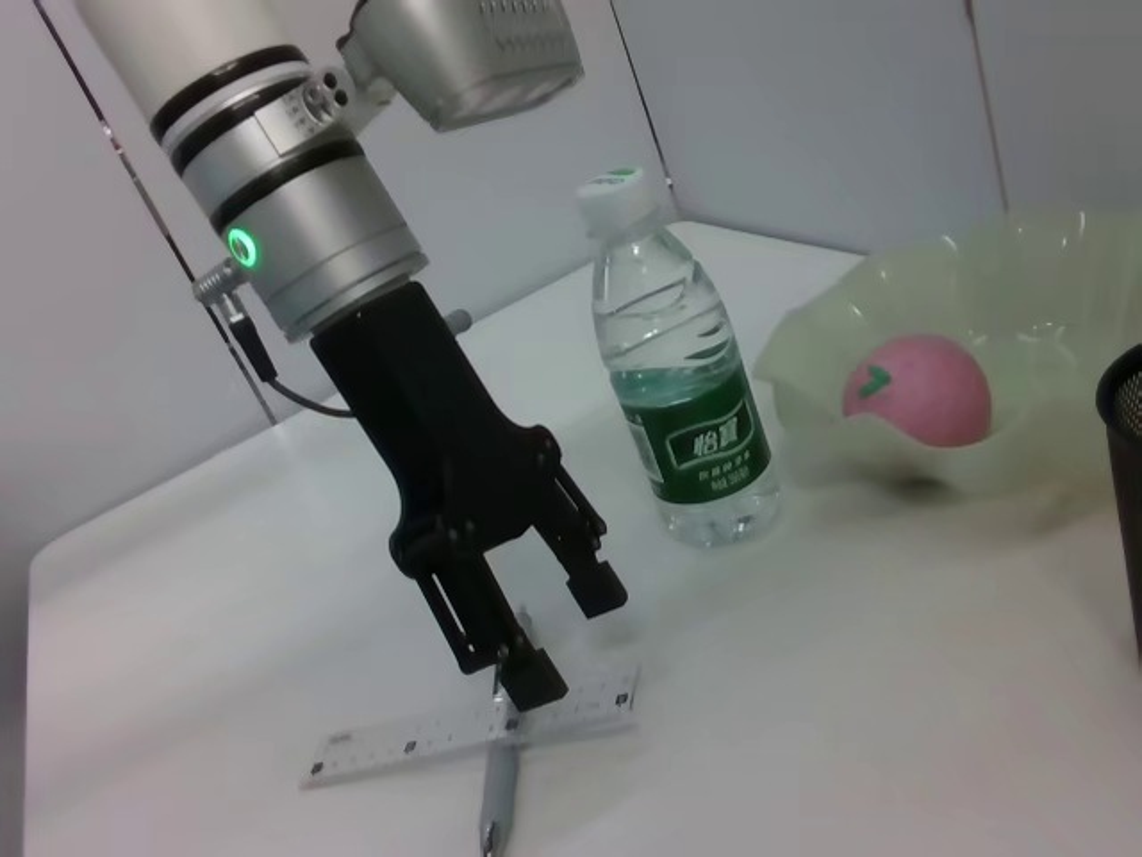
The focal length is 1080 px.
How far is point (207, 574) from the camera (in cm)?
68.3
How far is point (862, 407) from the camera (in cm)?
48.9
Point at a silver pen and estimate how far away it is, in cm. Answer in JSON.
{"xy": [502, 786], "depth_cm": 41.8}
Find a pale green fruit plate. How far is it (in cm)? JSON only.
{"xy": [1053, 268], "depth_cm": 56.2}
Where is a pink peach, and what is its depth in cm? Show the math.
Pixel: (919, 391)
Opposite edges: (860, 366), (990, 409)
Size in the image = √((990 − 860)² + (409 − 366)²) = 137 px
True size ≈ 5.9 cm
Distance = focal length × true size / size in the image = 1080 × 5.9 / 137 = 46.5 cm
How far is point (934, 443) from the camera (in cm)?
47.5
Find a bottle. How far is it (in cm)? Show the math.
Pixel: (687, 382)
Opposite edges: (606, 176), (739, 540)
Size in the image = √((739 − 606)² + (540 − 176)²) = 388 px
True size ≈ 18.0 cm
Distance = focal length × true size / size in the image = 1080 × 18.0 / 388 = 50.1 cm
